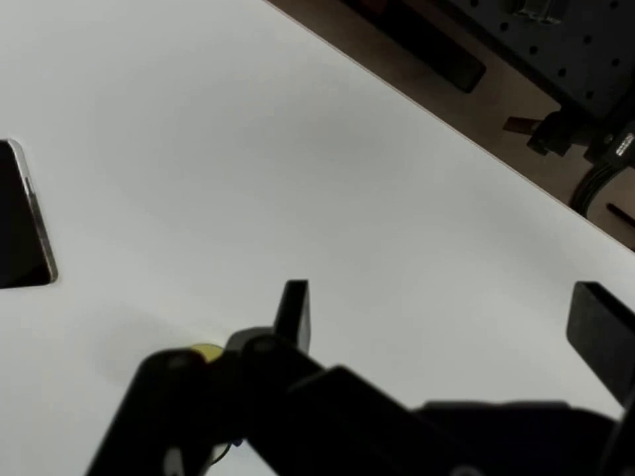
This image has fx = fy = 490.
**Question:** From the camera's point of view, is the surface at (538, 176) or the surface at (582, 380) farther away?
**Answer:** the surface at (538, 176)

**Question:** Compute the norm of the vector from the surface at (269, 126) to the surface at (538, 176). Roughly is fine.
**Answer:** 1.04m

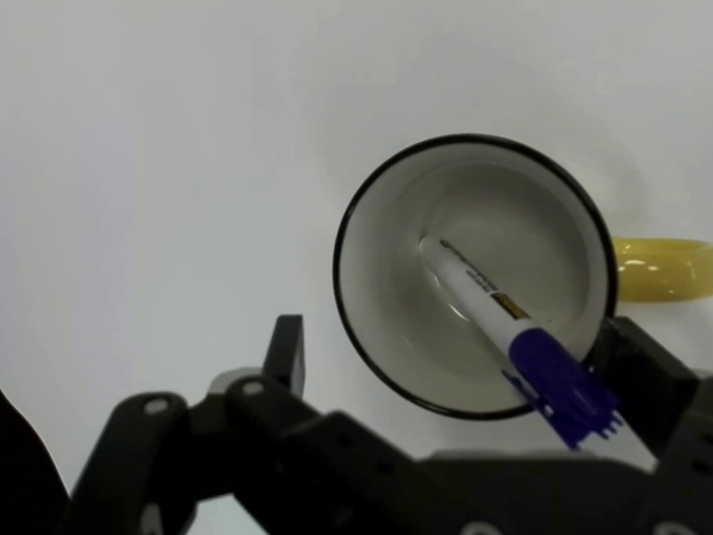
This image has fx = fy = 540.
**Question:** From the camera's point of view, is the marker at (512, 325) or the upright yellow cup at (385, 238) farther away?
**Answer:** the upright yellow cup

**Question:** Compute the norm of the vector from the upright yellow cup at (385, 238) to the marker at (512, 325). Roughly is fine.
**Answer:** 0.06m

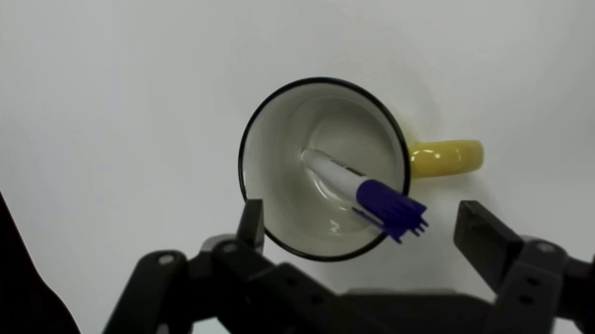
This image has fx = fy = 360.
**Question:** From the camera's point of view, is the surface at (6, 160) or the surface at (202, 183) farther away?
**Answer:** the surface at (6, 160)

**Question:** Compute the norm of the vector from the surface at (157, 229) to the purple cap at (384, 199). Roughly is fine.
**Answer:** 0.27m

